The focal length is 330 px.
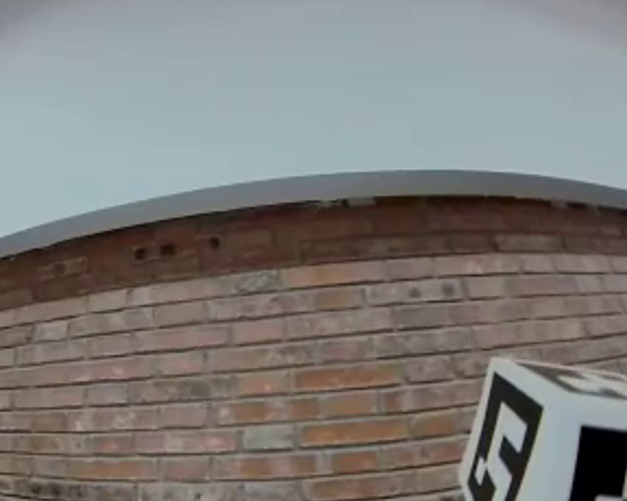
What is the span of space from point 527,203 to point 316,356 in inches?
29.15

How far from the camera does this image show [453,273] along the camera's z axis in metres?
0.797

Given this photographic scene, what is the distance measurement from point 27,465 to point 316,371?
0.777 meters

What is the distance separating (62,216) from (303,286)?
0.585 m

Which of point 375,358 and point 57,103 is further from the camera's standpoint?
point 57,103

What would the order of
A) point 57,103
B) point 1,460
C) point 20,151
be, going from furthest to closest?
point 57,103 > point 20,151 > point 1,460

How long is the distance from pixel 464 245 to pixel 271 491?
2.410ft

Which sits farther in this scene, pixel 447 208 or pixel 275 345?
pixel 447 208

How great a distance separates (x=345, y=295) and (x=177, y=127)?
1.811ft

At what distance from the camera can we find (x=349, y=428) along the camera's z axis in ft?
2.031

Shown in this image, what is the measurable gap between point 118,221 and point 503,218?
970 mm

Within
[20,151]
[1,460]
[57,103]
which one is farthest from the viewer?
[57,103]

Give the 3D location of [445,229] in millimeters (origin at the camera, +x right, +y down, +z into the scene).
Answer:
(326, -60, 846)

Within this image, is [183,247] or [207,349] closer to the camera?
[207,349]

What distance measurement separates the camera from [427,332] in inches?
28.60

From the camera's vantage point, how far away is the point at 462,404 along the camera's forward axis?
0.663 meters

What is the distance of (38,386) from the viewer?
58.4 centimetres

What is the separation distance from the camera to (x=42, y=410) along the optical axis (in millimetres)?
559

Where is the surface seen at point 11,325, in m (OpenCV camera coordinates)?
(-0.809, 0.149, 0.646)

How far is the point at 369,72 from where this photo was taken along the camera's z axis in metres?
0.871

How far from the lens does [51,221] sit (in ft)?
2.084

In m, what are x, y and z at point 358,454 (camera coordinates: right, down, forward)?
(0.110, 0.408, 0.597)

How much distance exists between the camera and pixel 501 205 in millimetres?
902
